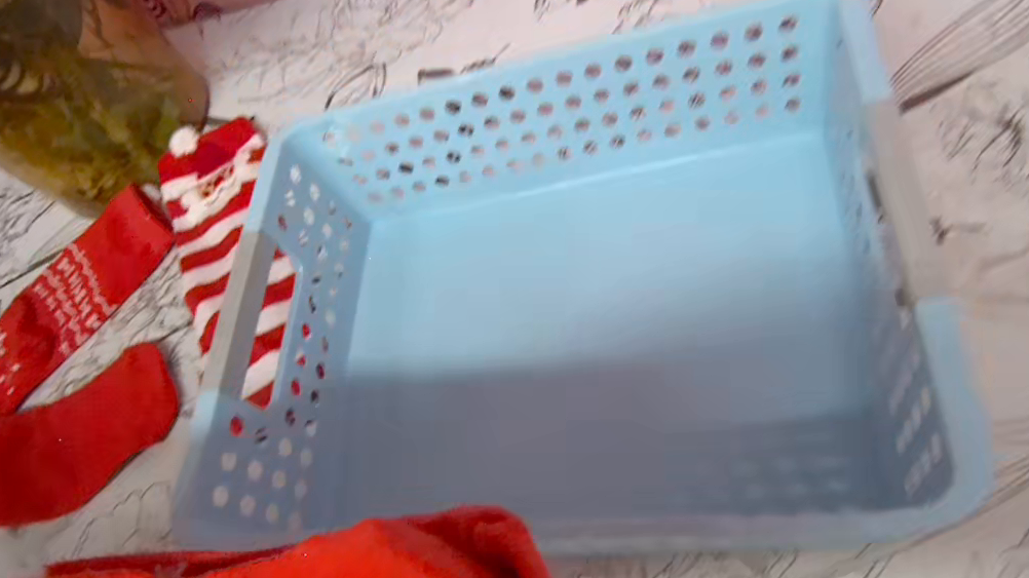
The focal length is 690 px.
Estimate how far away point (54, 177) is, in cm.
50.8
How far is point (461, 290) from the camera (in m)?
0.39
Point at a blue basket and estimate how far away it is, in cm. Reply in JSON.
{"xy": [623, 323], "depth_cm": 34.5}
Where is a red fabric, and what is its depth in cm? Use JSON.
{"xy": [35, 460], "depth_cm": 42.5}
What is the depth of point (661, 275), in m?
0.35
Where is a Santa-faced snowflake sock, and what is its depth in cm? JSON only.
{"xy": [55, 315], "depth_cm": 49.5}
